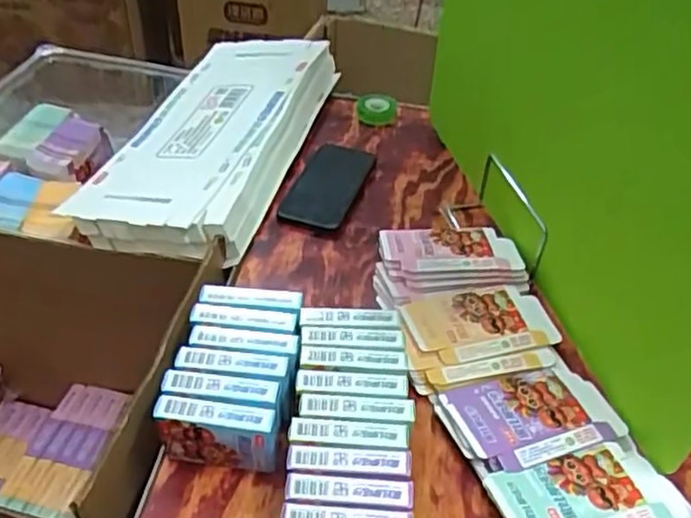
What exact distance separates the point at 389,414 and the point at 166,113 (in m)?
0.599

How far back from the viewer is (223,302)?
2.015ft

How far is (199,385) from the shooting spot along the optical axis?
1.792 ft

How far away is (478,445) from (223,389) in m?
0.220

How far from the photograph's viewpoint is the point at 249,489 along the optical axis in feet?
1.792

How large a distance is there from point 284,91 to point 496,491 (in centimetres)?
59.5

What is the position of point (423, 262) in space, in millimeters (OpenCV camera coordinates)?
(82, 4, 714)

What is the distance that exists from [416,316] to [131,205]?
0.354 m

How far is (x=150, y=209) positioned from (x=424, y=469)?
42.1cm

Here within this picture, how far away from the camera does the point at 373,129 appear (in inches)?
37.52

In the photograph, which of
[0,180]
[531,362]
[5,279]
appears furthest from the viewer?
[0,180]

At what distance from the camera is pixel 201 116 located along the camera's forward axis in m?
0.921

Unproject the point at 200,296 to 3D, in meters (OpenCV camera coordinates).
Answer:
(-0.132, 0.036, 0.620)

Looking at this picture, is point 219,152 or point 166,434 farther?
point 219,152

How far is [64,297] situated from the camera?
0.823 m

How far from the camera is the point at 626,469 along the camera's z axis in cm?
55.6

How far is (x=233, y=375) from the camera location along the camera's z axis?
1.820ft

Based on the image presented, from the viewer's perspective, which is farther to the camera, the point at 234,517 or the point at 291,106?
the point at 291,106

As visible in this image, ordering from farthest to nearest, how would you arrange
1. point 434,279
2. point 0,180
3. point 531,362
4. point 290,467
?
point 0,180, point 434,279, point 531,362, point 290,467

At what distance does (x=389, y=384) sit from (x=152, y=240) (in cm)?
34.7

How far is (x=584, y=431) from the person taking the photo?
1.910 ft

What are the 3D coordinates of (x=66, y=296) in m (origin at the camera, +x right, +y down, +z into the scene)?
(-0.334, 0.046, 0.818)
